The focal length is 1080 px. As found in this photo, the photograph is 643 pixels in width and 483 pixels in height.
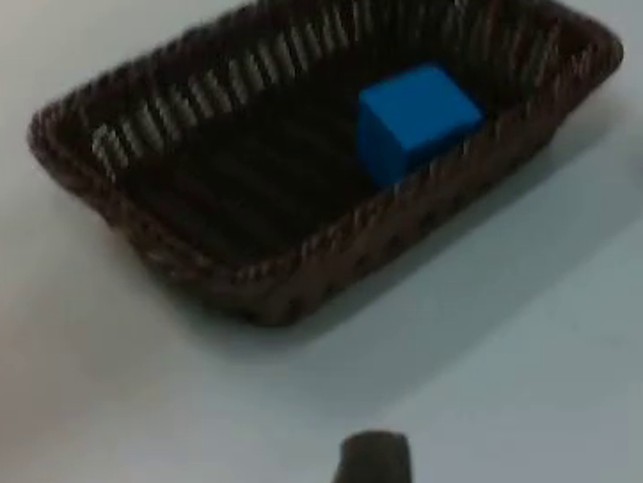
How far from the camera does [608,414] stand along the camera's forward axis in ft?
1.639

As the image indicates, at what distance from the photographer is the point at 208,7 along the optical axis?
75.2 centimetres

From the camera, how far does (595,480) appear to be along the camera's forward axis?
0.474 metres

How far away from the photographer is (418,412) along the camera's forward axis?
0.502 meters

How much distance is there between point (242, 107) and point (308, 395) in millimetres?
205

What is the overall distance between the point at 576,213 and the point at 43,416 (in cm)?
29.9

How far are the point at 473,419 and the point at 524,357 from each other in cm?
4.6

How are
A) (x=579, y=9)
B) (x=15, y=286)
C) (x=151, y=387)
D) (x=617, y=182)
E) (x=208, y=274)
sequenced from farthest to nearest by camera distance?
(x=579, y=9)
(x=617, y=182)
(x=15, y=286)
(x=151, y=387)
(x=208, y=274)

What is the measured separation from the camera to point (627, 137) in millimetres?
642

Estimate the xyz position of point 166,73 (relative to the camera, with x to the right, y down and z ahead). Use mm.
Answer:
(-87, -94, 603)

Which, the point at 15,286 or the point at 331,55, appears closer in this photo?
the point at 15,286

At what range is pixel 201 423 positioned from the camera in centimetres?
50.1

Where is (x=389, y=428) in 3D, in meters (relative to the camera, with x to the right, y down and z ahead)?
(0.031, 0.086, 0.496)

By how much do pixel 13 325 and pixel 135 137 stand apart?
0.124 metres

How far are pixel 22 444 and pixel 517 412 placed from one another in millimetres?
225

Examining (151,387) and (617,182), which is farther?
(617,182)

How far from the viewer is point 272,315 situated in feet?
1.673

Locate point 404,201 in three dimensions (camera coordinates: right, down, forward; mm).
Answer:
(39, -19, 507)

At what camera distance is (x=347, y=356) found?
0.527 m

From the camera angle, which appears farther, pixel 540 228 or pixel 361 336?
pixel 540 228

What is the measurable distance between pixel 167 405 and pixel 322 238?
0.108 meters

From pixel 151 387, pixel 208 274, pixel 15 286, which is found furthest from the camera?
pixel 15 286

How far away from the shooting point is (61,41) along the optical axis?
0.726m
